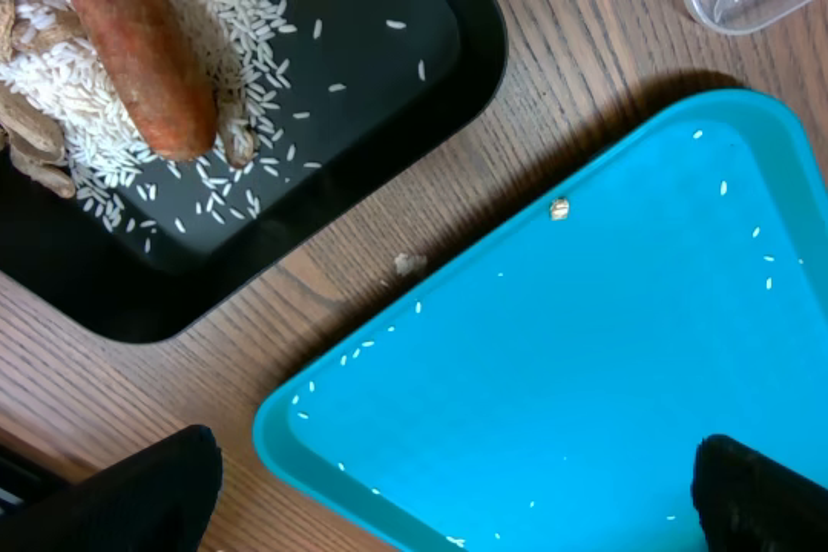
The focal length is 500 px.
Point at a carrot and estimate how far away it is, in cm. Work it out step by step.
Location: (138, 39)
Edge pixels: (116, 88), (190, 51)
Size in the image = sqrt((190 - 116)^2 + (88 - 51)^2) = 83 px
Real size: about 2.5 cm
Distance = focal length * real size / size in the image = 500 * 2.5 / 83 = 15.1 cm
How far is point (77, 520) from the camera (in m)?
0.061
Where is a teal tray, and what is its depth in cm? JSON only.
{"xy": [638, 327], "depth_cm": 26.3}
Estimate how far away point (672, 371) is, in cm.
28.3
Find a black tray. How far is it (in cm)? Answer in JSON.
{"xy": [131, 293], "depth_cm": 20.5}
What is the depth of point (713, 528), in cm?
8.9
